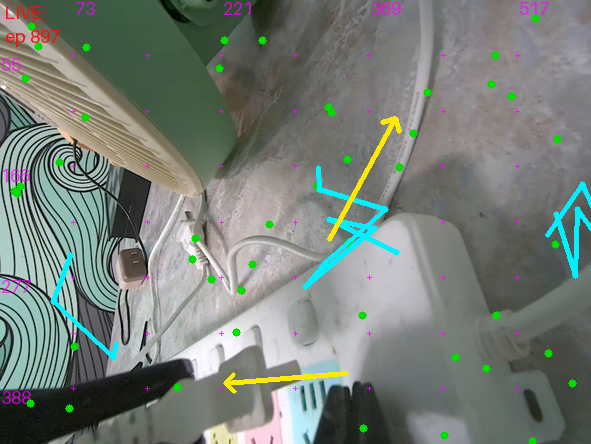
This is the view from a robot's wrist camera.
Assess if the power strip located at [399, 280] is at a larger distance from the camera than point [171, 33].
No
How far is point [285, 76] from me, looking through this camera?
217 millimetres
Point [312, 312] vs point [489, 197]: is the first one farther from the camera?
Yes
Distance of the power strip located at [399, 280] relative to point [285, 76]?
172 millimetres
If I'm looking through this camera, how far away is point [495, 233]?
94 millimetres
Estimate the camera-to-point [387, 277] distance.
89 millimetres
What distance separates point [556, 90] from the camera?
84 millimetres
